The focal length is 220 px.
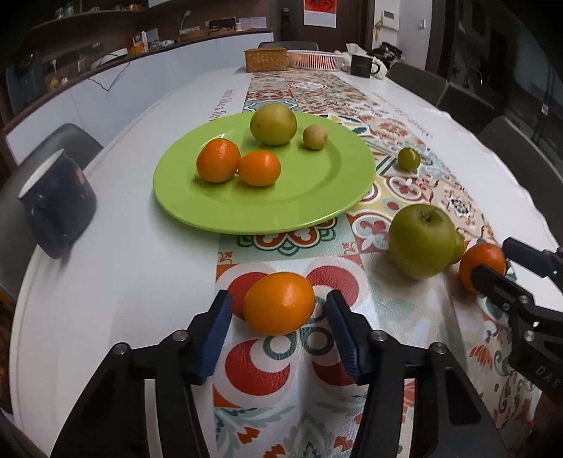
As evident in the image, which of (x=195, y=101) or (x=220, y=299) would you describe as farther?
(x=195, y=101)

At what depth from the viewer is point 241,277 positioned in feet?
0.45

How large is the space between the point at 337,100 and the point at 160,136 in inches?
13.58

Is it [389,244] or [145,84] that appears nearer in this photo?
[389,244]

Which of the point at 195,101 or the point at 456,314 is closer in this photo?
the point at 456,314

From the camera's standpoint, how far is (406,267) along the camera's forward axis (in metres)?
0.12

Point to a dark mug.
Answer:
(58, 208)

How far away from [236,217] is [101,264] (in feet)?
0.44

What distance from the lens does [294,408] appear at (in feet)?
0.29

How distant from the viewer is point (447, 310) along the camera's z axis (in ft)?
0.37

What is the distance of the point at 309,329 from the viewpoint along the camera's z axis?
0.12 metres

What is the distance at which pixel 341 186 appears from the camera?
16.6 centimetres

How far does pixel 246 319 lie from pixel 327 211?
0.282 feet

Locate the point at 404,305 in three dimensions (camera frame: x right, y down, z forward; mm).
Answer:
(82, 43, 120)

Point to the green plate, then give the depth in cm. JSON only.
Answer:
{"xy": [317, 197], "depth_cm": 15.9}

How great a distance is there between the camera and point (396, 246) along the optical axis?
0.383ft

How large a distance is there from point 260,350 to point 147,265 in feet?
0.34

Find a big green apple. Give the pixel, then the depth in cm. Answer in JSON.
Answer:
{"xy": [422, 240], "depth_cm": 10.3}

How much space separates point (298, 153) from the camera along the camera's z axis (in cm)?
21.6

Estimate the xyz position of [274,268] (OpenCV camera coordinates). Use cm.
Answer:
(-0.3, 1.9, 14.1)
